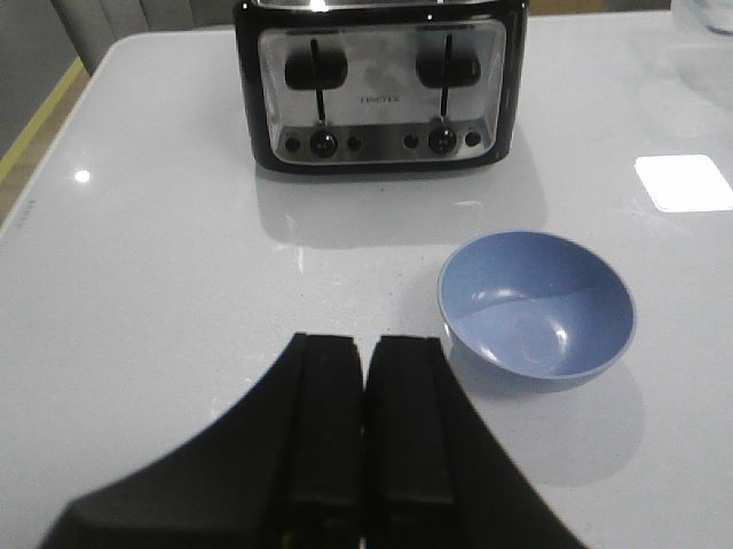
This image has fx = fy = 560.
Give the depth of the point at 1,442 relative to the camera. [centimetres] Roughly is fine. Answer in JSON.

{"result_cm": 39}

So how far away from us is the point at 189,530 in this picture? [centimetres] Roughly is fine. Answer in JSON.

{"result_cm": 6}

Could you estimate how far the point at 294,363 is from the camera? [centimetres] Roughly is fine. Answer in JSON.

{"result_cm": 10}

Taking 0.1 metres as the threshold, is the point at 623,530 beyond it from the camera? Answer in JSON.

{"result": true}

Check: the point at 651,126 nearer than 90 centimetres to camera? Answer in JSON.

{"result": true}

